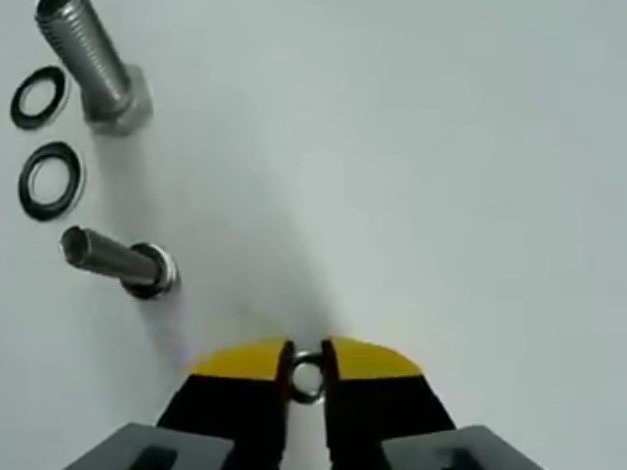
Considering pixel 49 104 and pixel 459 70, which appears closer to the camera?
pixel 49 104

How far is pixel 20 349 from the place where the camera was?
0.389 feet

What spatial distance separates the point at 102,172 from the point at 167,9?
93 millimetres

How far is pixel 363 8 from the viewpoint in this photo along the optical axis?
16.7cm

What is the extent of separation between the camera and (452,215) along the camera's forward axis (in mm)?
148

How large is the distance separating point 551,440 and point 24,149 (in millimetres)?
281

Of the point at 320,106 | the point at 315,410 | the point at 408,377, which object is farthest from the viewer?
the point at 320,106

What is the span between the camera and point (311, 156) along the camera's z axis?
0.15 meters

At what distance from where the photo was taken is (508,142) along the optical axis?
159mm

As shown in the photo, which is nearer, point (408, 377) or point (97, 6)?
point (408, 377)

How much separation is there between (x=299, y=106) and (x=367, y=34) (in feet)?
0.18

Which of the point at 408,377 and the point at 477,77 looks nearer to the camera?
the point at 408,377

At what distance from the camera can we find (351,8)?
167 millimetres

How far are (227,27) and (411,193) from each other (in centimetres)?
11.5

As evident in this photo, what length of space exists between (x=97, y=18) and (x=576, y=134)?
227mm

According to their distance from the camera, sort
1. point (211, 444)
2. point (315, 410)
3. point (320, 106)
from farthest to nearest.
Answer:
point (320, 106)
point (315, 410)
point (211, 444)

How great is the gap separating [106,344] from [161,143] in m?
0.08

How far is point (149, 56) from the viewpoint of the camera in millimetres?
151

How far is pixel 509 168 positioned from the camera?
156 mm

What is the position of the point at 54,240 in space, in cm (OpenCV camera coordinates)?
(-10.5, 0.6, 12.9)

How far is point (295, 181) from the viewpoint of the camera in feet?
0.47

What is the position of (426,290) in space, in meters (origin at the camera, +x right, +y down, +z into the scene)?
(0.043, 0.022, 0.141)

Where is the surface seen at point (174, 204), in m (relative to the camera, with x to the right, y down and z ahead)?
(-0.053, -0.011, 0.138)
